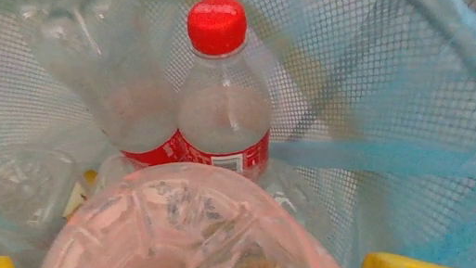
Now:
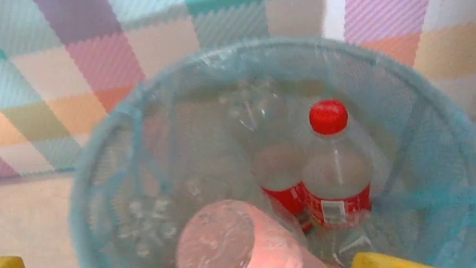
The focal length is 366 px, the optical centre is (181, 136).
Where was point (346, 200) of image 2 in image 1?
[245, 153]
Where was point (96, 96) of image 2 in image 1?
out of view
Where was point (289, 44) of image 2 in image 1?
out of view
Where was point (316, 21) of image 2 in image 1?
out of view
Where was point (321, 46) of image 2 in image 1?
out of view
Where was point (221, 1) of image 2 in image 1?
out of view
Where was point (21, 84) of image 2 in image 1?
out of view
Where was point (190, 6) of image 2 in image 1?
out of view
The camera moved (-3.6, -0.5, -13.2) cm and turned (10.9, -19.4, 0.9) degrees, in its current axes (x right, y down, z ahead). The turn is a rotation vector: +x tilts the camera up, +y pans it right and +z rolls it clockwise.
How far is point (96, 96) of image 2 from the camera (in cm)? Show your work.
In image 1: out of view, so can't triangulate
Estimated depth ≈ 55.4 cm
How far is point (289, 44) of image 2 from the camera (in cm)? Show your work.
In image 1: out of view, so can't triangulate
Estimated depth ≈ 31.8 cm
